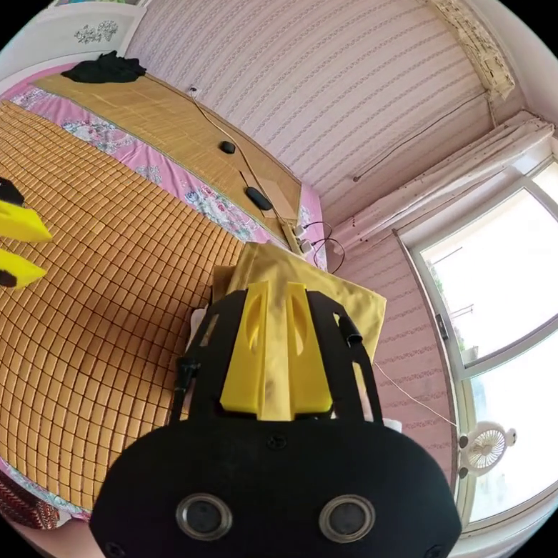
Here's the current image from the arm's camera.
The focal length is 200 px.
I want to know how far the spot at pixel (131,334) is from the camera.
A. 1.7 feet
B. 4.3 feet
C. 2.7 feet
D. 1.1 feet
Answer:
D
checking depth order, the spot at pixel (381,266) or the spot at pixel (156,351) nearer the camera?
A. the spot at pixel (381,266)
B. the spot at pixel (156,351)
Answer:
B
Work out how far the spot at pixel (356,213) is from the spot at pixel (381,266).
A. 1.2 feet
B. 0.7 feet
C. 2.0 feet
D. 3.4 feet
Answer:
C
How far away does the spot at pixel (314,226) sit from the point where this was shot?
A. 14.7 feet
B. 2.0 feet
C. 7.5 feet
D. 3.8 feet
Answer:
D
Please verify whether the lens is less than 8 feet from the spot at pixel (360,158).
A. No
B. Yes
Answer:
B
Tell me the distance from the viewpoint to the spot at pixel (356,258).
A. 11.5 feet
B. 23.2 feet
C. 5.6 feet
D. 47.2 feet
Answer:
C
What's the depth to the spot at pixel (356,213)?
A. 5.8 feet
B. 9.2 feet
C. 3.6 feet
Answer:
A
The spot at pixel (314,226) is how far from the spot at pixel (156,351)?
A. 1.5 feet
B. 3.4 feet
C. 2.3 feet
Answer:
B
